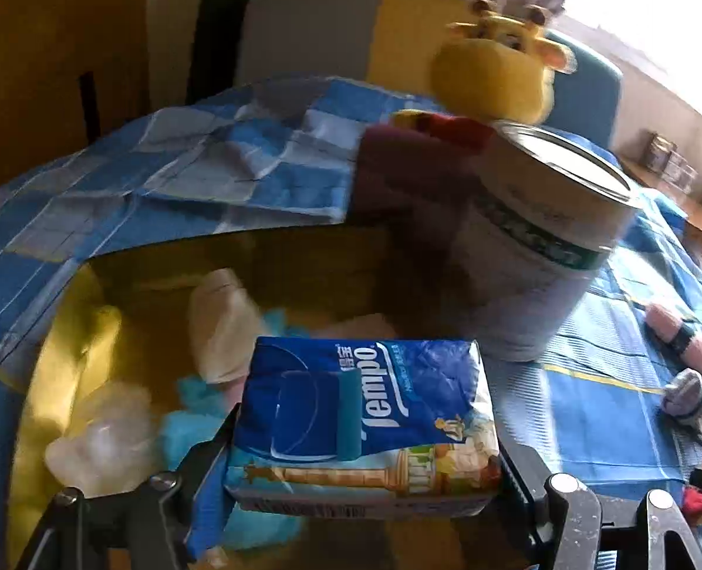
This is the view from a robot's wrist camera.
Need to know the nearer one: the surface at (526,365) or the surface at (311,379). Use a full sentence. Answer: Checking the surface at (526,365) against the surface at (311,379), the one with less depth is the surface at (311,379).
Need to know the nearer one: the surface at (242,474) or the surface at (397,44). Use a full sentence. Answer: Checking the surface at (242,474) against the surface at (397,44), the one with less depth is the surface at (242,474).
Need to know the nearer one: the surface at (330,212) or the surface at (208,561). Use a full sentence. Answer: Checking the surface at (330,212) against the surface at (208,561), the one with less depth is the surface at (208,561).
